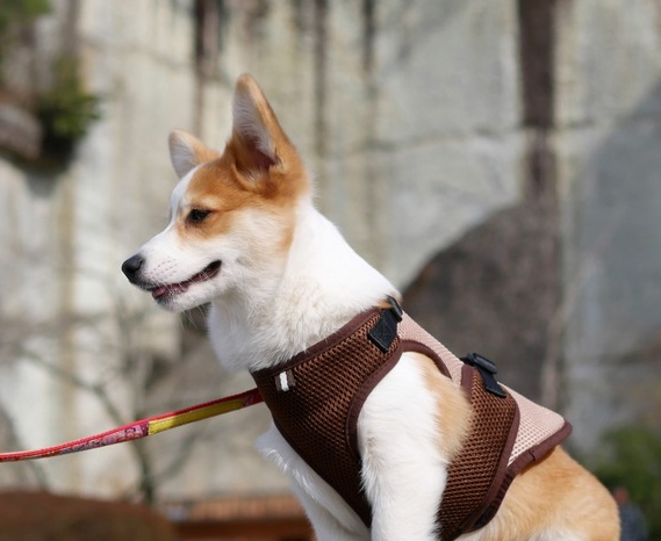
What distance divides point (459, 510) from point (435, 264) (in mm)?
14984

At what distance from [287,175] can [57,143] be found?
19.1 metres

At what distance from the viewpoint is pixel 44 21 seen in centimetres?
2183

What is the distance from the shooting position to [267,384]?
3156mm

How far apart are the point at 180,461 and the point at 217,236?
554 inches

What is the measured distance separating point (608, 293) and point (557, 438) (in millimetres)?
21954

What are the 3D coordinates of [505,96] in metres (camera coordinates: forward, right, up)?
(25.90, 3.90, 3.86)

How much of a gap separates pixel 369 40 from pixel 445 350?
24513mm

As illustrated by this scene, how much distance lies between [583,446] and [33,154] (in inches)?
480

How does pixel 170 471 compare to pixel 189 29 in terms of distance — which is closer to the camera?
pixel 170 471

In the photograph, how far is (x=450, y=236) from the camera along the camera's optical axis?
26127 mm

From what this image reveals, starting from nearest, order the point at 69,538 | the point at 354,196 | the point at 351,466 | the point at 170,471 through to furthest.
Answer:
the point at 351,466, the point at 69,538, the point at 170,471, the point at 354,196

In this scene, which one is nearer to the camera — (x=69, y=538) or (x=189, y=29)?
(x=69, y=538)

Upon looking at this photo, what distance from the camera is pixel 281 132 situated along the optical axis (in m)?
3.31

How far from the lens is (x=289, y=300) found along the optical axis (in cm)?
323

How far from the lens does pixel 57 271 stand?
2101cm

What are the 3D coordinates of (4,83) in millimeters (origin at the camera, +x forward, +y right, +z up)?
(20626, -5835, 3354)

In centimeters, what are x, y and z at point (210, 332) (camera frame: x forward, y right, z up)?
(350, -36, -19)

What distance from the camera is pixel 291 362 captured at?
10.3 feet

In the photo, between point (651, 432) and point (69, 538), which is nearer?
point (69, 538)

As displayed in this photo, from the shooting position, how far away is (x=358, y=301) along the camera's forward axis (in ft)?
10.5

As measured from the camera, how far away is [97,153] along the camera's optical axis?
22.3 meters

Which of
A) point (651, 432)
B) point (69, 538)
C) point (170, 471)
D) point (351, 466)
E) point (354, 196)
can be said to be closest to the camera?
point (351, 466)
